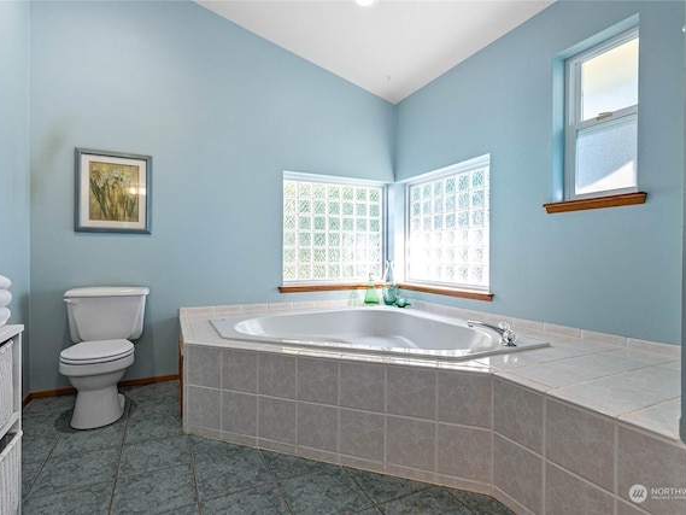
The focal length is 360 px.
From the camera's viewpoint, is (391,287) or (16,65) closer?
(16,65)

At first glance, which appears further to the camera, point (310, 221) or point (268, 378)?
point (310, 221)

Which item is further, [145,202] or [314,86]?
[314,86]

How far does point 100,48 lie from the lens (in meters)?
2.36

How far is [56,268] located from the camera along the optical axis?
2.27 m

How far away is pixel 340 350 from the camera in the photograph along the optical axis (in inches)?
66.7

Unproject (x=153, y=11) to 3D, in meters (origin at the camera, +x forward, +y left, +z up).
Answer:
(2.51, 1.36, 1.76)

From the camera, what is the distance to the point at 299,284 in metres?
3.07

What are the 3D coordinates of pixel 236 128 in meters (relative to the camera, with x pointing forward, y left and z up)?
(2.75, 0.83, 1.00)

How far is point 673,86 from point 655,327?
3.47 ft

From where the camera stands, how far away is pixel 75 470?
4.95ft

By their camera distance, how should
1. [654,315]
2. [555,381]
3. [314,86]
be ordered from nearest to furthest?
1. [555,381]
2. [654,315]
3. [314,86]

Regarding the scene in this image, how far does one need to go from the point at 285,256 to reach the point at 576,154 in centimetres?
214

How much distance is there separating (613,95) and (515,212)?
2.46ft

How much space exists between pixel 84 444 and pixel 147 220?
1408 mm

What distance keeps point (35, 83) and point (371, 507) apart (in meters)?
3.03

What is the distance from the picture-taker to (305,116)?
2992 mm

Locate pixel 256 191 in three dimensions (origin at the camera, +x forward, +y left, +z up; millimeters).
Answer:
(2816, 696, 527)

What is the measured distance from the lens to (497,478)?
1398mm

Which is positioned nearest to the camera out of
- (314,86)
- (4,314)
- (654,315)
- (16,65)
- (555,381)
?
(4,314)

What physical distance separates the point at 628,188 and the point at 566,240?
37cm

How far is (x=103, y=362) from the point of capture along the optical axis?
186 cm

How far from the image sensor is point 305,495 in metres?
1.40
